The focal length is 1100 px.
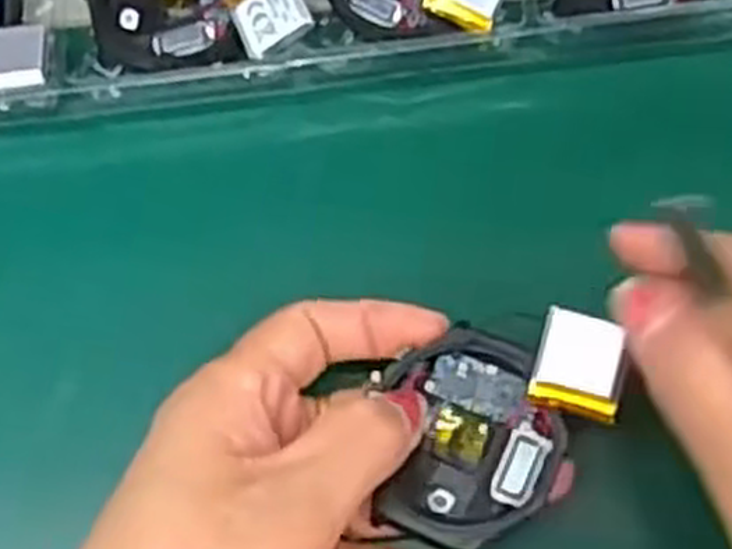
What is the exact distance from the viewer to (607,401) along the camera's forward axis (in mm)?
260

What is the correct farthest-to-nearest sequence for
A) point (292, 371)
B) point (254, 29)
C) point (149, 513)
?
1. point (254, 29)
2. point (292, 371)
3. point (149, 513)

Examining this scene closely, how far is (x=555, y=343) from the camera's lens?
0.862 ft

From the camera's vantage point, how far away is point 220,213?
0.334m

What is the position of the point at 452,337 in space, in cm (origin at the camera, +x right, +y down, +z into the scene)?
(2.2, 1.6, 27.7)

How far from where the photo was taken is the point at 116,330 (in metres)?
0.326

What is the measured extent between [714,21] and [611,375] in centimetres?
13.1

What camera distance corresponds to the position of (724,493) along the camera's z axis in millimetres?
232

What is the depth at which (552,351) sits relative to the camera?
0.862ft

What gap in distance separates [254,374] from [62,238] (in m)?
0.095

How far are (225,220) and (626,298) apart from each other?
0.134 m

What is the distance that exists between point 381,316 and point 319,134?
75mm

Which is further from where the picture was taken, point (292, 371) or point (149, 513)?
point (292, 371)

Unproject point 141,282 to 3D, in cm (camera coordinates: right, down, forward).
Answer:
(-6.6, 0.2, 32.8)

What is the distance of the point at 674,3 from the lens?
32.6 cm

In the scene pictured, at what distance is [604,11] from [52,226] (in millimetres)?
177

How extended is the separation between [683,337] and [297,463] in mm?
89

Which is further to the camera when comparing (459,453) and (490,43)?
(490,43)

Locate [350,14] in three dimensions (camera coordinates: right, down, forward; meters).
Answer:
(-0.005, -0.078, 0.326)

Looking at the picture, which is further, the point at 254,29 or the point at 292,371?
the point at 254,29

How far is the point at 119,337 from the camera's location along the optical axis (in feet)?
1.069

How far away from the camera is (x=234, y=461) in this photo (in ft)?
0.817

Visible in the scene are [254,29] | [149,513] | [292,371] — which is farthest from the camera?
[254,29]
